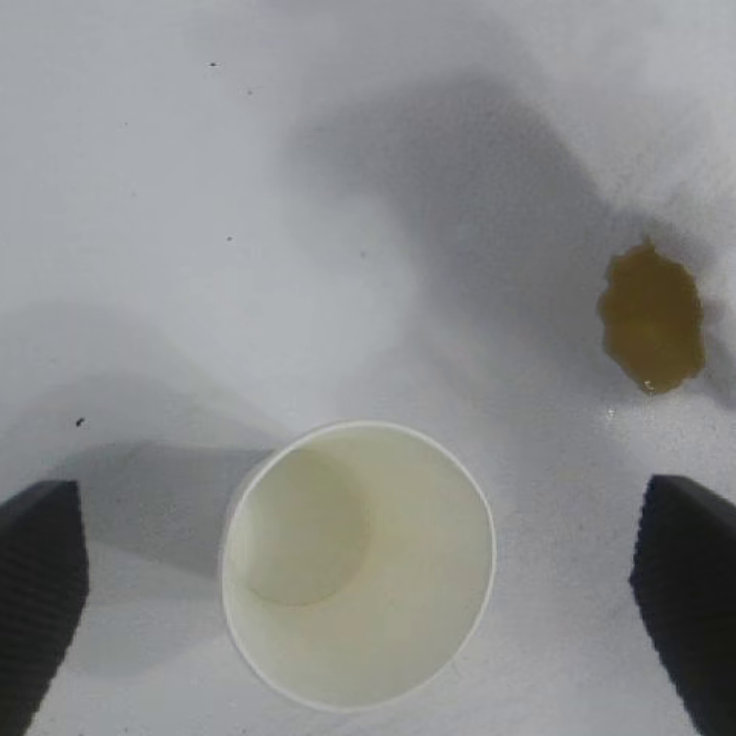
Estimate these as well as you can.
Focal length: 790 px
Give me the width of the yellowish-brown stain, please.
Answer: Roughly 3.8 centimeters
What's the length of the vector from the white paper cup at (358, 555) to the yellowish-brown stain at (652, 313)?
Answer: Roughly 13.8 centimeters
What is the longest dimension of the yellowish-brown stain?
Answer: Roughly 5.5 centimeters
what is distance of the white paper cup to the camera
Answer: Roughly 25.7 centimeters
